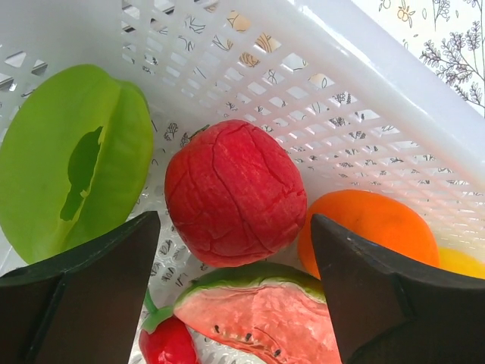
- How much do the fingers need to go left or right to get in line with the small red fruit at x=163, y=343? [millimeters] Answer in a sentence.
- Lining my fingers up with the small red fruit at x=163, y=343 takes a sideways move of 39 mm to the left.
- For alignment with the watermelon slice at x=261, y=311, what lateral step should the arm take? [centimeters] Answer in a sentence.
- With respect to the gripper tips, the lateral displacement of the watermelon slice at x=261, y=311 is 1.6 cm to the right.
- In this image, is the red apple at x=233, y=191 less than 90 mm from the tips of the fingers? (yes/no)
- Yes
